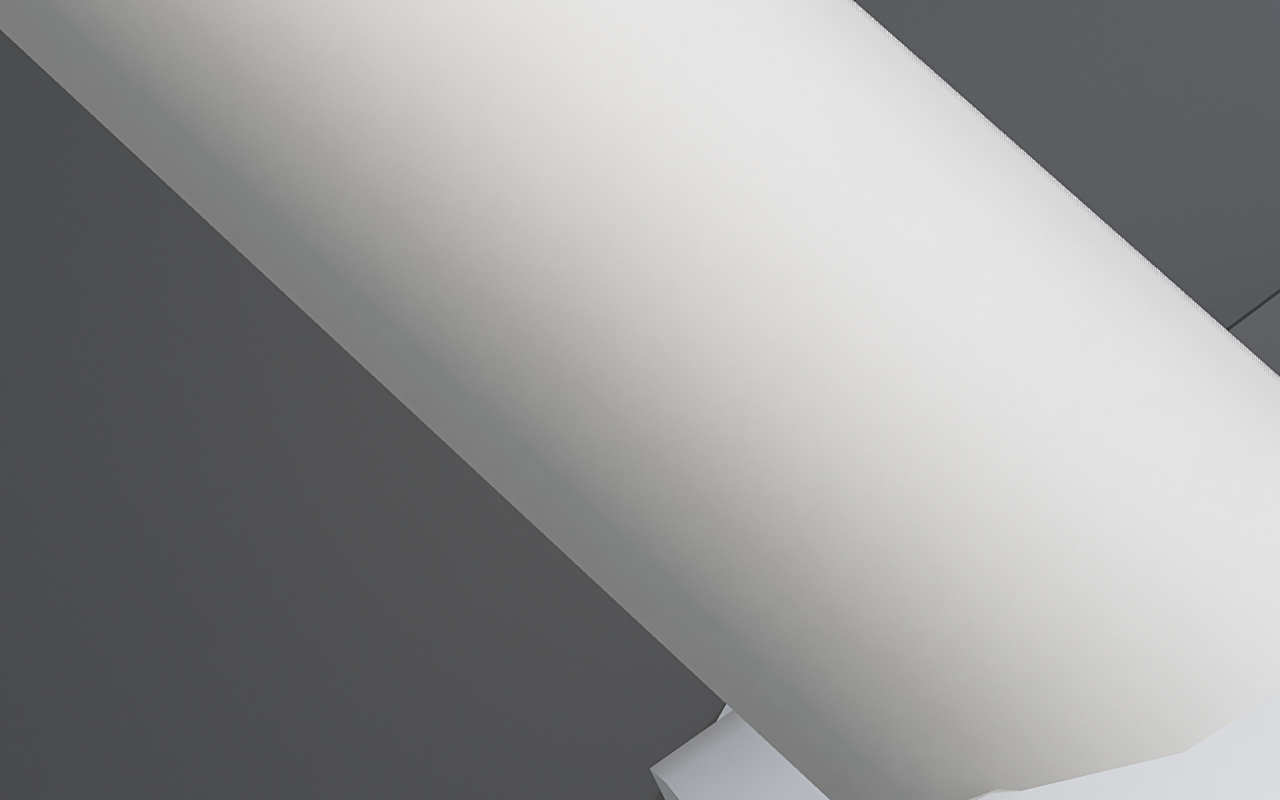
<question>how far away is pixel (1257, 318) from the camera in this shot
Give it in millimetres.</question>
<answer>1096 millimeters</answer>
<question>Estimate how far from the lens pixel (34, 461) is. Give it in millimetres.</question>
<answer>1159 millimeters</answer>
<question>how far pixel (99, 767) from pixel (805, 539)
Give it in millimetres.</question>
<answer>538 millimeters</answer>
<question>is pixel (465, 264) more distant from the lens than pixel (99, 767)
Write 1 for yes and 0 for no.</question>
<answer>0</answer>
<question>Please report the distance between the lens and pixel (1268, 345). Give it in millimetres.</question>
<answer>1095 millimeters</answer>
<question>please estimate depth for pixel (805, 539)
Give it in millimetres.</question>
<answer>635 millimeters</answer>
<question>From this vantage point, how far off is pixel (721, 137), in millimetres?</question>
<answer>641 millimeters</answer>
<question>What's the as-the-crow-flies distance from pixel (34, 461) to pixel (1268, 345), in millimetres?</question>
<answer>287 millimeters</answer>
